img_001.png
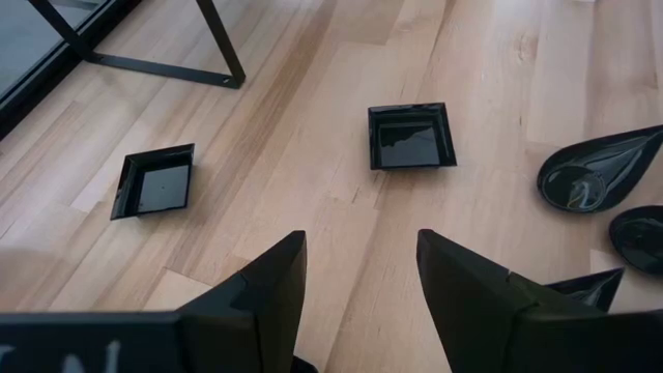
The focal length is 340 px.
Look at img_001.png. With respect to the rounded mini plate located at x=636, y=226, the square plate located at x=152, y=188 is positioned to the left in the frame.
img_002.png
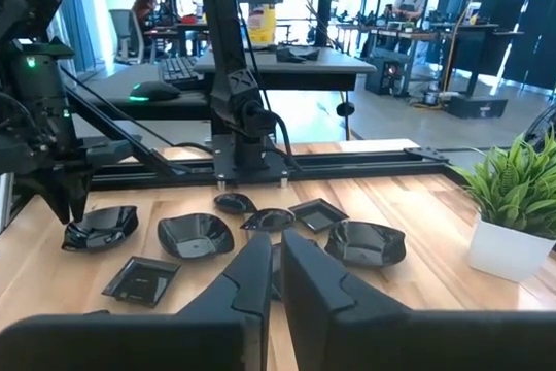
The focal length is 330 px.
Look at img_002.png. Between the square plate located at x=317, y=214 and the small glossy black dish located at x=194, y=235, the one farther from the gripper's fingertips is the square plate.
